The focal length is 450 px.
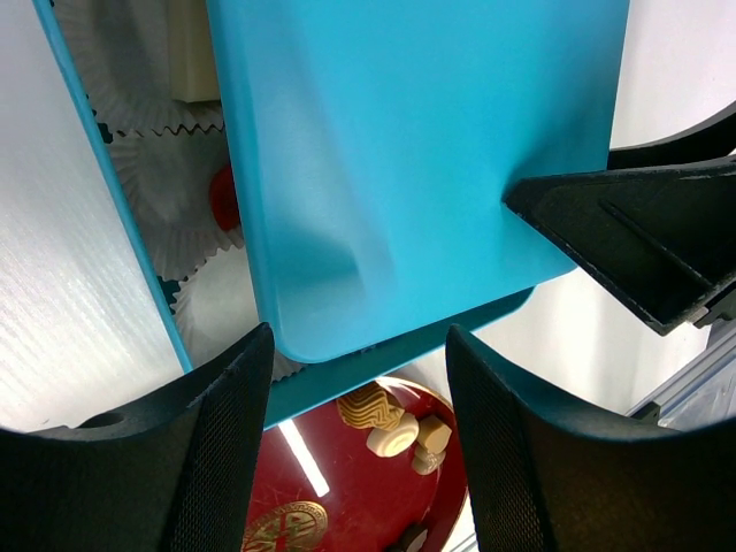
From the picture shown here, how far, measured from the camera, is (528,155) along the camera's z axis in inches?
7.41

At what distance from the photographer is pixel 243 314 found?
23.4 cm

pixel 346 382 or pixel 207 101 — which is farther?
pixel 346 382

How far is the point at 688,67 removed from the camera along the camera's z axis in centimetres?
33.1

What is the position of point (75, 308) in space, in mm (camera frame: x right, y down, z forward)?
(-127, 13, 194)

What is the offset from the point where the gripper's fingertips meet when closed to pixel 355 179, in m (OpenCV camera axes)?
(-0.001, -0.051, 0.001)

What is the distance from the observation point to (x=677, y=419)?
60.4 centimetres

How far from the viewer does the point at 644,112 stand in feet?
1.07

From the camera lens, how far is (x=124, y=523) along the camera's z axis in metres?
0.06

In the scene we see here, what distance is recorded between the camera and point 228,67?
0.396 feet

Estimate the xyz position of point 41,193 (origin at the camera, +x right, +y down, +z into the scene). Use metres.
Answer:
(-0.126, -0.033, 0.172)

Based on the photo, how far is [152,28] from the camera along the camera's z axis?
0.17 m

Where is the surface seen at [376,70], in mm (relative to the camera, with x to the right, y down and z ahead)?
(2, -65, 140)

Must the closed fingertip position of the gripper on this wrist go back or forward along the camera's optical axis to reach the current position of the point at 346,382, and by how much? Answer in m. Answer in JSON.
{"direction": "forward", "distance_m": 0.066}

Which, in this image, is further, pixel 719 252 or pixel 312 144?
pixel 719 252

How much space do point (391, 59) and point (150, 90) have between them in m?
0.10

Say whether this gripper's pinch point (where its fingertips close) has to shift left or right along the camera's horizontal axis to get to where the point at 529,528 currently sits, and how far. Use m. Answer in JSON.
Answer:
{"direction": "right", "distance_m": 0.031}

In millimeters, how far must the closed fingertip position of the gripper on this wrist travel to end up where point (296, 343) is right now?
26

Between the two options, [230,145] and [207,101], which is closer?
[230,145]

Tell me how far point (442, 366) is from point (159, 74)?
0.817 ft

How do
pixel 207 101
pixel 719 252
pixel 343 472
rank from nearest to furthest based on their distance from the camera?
pixel 719 252 → pixel 207 101 → pixel 343 472

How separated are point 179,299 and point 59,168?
0.07 meters

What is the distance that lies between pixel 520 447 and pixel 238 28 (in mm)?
120

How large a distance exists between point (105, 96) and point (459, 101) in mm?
132

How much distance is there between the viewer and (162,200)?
0.19 meters

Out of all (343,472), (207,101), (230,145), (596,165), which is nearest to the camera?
(230,145)

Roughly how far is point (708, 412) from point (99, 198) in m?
0.81
